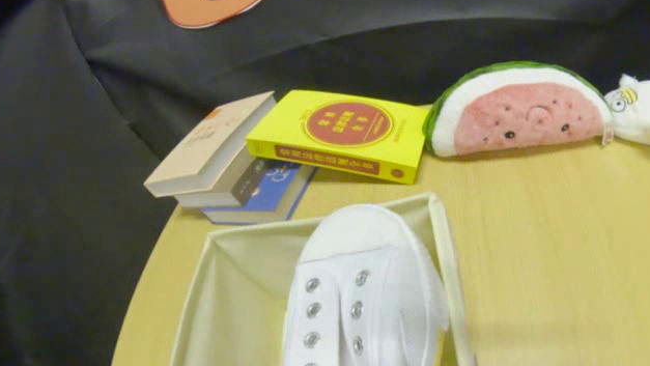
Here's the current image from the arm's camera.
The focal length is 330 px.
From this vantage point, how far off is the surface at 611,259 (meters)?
~0.264 meters

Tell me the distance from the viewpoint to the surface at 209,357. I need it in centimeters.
~22.9 centimeters

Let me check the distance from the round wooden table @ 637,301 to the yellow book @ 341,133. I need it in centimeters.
~46.2 centimeters

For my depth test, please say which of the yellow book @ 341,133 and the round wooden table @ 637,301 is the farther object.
the yellow book

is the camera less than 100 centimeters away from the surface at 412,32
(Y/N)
Y

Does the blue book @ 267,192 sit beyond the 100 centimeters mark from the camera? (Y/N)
N

